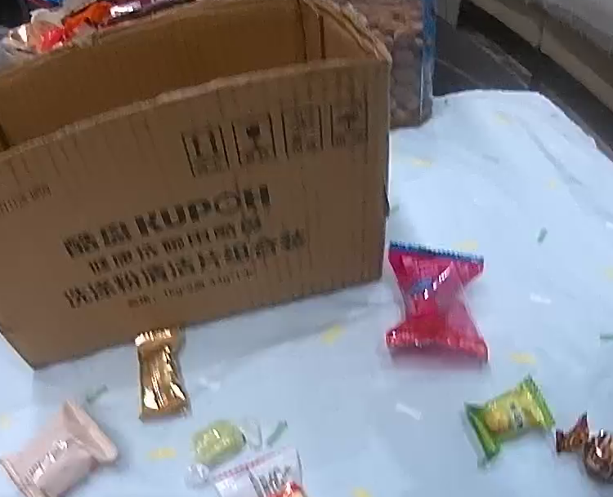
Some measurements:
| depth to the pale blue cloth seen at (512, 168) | 398 millimeters. |
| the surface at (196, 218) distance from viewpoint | 244 millimeters. |
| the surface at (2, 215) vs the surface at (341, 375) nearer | The surface at (2, 215). |
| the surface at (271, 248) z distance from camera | 272 millimeters. |
